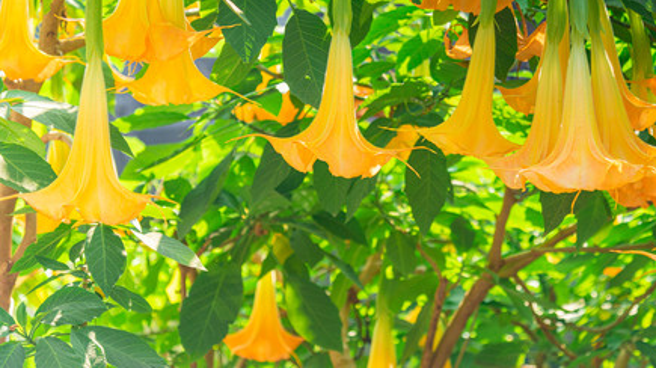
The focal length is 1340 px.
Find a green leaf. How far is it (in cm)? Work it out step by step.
Location: (305, 56)
Opposite edges: (302, 9), (306, 103)
Size in pixels = sqrt((306 - 302)**2 + (103 - 9)**2) = 94 px
True size ~ 9.9 cm
Distance from the camera = focal length * true size / size in pixels = 1340 * 9.9 / 94 = 141.1 cm
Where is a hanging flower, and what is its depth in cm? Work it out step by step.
Location: (474, 107)
Opposite edges: (465, 154), (492, 21)
Size in pixels = sqrt((492 - 465)**2 + (154 - 21)**2) = 136 px
True size ~ 13.4 cm
Distance from the camera = focal length * true size / size in pixels = 1340 * 13.4 / 136 = 132.0 cm
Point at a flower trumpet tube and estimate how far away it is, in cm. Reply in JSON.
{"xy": [91, 138], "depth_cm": 119.2}
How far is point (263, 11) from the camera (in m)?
1.392
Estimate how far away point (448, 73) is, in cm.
183.3
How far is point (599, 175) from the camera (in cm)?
119.8
